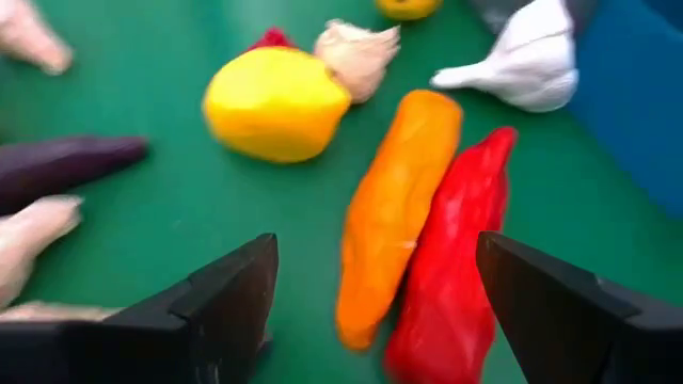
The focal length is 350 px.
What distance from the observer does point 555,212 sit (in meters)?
0.19

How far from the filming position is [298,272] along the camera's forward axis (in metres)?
0.16

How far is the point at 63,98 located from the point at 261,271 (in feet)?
0.66

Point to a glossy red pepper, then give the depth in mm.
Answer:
(454, 256), 139 mm

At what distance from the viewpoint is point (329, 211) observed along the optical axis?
17.9 centimetres

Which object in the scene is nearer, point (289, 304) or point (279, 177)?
point (289, 304)

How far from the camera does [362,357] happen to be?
0.483ft

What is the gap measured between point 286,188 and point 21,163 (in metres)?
0.12

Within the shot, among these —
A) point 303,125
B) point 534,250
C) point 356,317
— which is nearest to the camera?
point 534,250

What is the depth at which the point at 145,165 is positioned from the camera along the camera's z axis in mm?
186

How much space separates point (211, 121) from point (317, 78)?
2.18 inches

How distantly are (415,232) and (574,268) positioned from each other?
0.230 ft

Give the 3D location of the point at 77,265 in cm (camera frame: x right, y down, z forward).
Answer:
(-12.3, 3.4, 15.9)

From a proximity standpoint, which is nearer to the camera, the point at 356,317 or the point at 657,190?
the point at 356,317

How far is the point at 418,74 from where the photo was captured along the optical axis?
23.0 centimetres

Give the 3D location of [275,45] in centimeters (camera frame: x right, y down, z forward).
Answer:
(-3.8, -8.5, 20.1)

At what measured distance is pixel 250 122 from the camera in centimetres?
16.1

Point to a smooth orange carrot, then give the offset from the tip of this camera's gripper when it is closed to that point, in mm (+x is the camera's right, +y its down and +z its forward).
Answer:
[397,209], offset (13, -11, 37)

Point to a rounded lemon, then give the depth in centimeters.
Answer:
(275,104), 15.6 centimeters

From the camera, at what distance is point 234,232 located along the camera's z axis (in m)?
0.17
